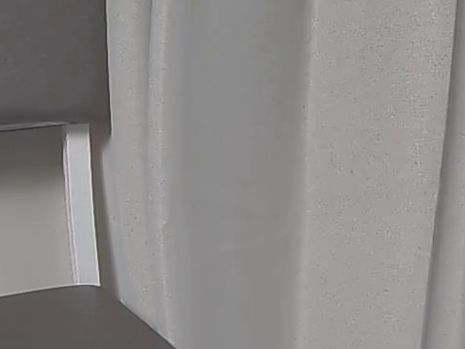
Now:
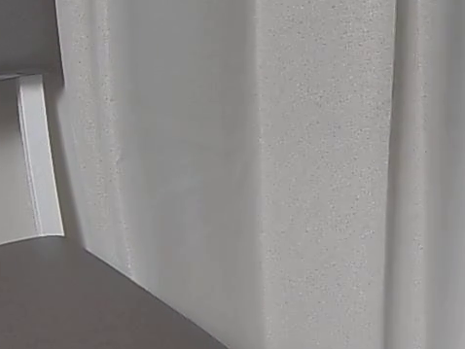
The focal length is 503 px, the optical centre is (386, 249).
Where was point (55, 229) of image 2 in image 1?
[92, 280]
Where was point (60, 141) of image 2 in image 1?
[103, 192]
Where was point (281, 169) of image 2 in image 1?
[324, 238]
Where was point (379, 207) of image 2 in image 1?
[420, 283]
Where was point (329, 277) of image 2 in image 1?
[364, 348]
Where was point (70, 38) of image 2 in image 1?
[121, 90]
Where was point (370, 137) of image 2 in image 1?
[415, 213]
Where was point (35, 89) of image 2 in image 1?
[81, 138]
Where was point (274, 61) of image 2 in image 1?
[324, 131]
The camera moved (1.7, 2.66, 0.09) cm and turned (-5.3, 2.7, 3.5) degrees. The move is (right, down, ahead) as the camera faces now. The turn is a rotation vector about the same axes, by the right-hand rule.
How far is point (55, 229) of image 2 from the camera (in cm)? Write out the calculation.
Match in image 1: (92, 280)
Lens distortion: too large to triangulate
Estimated depth ≈ 48.0 cm
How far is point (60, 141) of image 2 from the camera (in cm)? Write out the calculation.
Match in image 1: (103, 192)
Lens distortion: too large to triangulate
Estimated depth ≈ 47.6 cm
